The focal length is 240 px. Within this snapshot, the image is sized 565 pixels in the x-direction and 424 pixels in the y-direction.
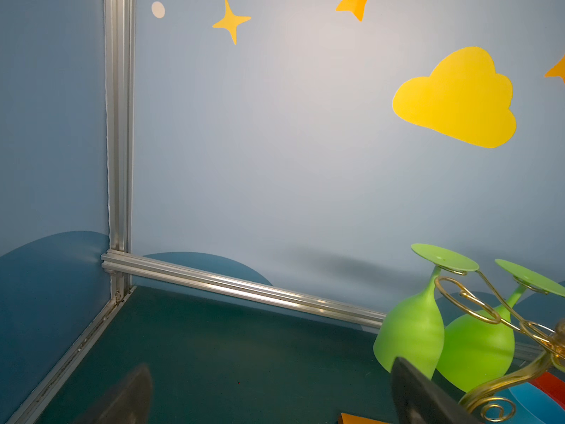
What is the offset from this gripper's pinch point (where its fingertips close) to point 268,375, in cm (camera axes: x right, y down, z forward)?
(-2.2, 24.0, 35.1)

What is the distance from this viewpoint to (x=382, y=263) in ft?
1.921

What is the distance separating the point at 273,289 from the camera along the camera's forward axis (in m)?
0.550

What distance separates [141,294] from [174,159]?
0.970 ft

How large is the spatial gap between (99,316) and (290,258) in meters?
0.433

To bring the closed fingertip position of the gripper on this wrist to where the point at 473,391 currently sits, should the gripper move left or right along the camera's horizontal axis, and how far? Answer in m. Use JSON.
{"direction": "right", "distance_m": 0.202}

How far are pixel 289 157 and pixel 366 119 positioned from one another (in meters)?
0.157

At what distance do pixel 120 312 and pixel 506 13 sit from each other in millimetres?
847

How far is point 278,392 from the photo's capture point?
0.417 metres

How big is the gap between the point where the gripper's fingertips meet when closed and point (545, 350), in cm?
27.6

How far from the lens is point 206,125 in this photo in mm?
462

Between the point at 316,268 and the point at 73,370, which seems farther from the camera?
the point at 316,268

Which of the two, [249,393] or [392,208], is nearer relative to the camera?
[249,393]

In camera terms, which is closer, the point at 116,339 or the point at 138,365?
the point at 138,365

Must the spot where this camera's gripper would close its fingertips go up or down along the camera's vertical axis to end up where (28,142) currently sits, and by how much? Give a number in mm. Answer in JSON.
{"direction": "up", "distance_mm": 143}

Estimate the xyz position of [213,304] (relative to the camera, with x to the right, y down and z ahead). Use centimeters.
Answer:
(-17.1, 21.2, 55.5)

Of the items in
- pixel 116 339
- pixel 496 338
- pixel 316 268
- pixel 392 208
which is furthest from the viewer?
pixel 316 268

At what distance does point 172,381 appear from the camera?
37.7 cm

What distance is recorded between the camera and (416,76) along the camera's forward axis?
456 mm

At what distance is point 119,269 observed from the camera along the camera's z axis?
483 mm

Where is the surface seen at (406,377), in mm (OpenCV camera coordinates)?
(42, 53, 79)

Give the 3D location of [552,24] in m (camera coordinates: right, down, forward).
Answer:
(0.433, -0.281, 0.448)

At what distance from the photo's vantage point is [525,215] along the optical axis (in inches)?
22.29

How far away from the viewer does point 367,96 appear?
462 mm

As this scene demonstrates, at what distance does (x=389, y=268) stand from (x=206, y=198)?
1.523 feet

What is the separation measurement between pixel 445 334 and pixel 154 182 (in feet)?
1.898

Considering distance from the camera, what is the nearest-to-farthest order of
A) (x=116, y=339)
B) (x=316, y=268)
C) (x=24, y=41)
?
1. (x=24, y=41)
2. (x=116, y=339)
3. (x=316, y=268)
